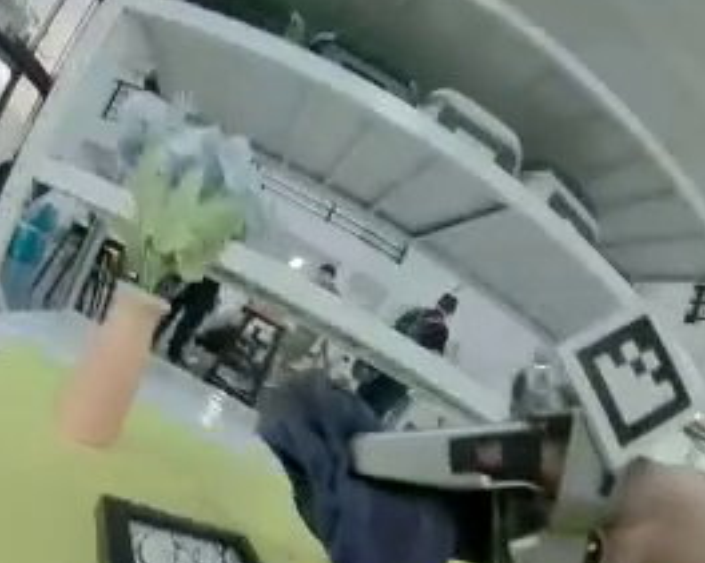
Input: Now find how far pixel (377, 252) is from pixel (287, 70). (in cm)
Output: 690 centimeters
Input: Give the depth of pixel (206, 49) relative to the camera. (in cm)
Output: 87 centimeters
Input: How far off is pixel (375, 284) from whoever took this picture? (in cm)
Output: 751 centimeters
